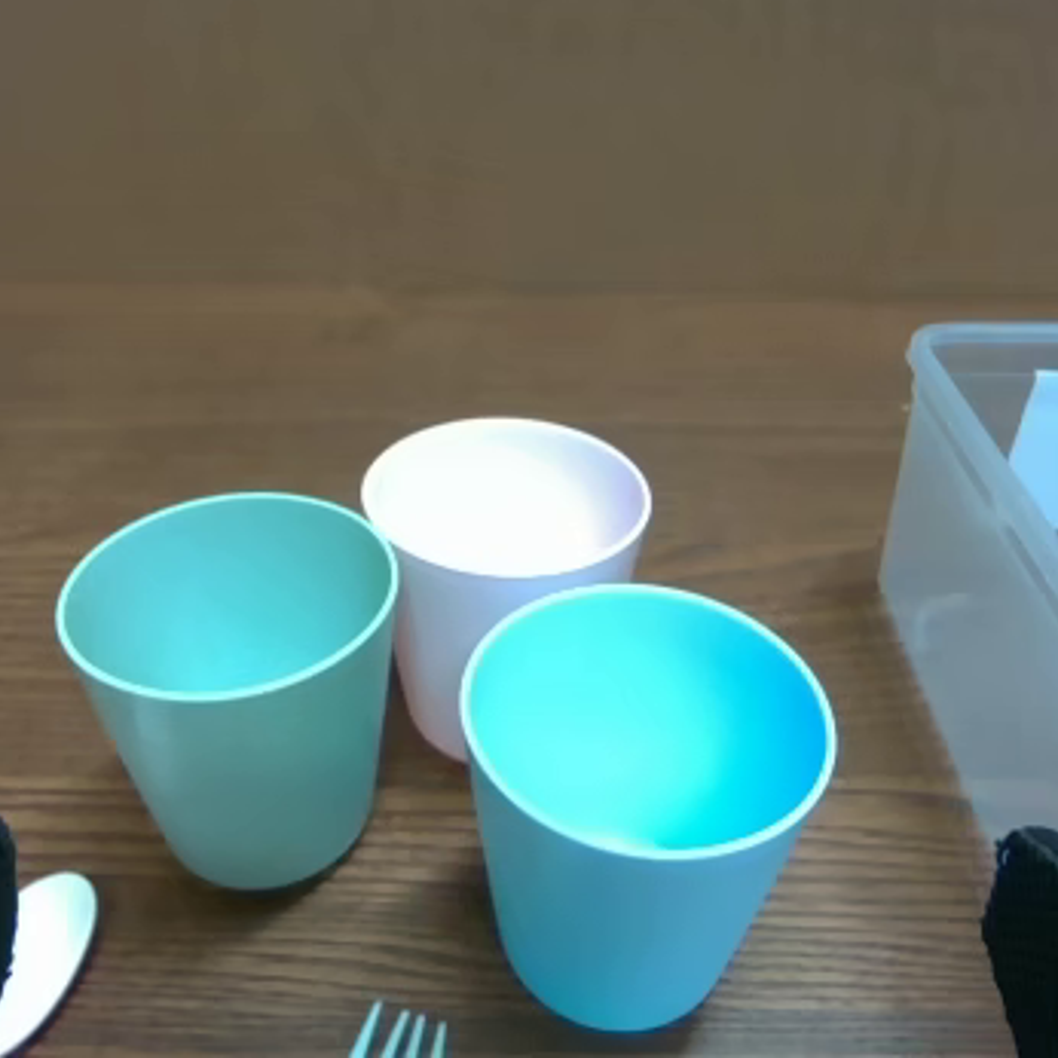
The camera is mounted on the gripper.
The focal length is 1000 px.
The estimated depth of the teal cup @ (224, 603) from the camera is 10.9 inches.
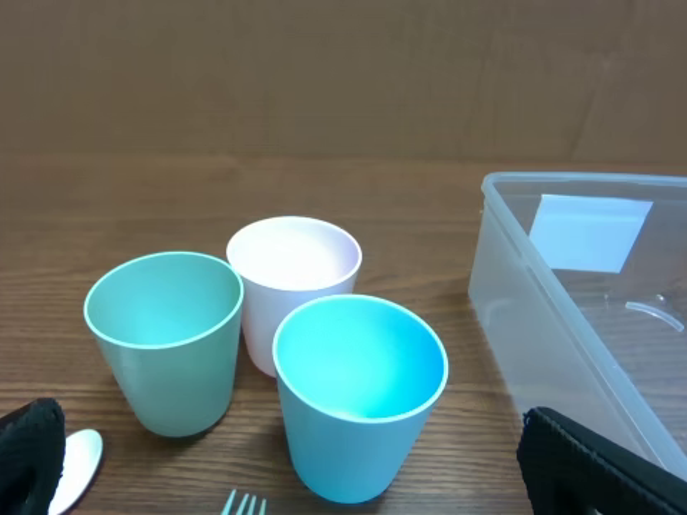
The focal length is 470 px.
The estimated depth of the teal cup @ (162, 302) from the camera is 10.9 inches.
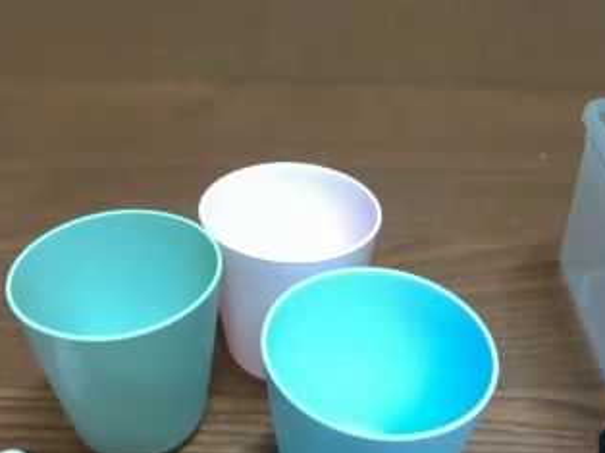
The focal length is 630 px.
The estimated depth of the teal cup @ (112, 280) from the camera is 10.8 inches.
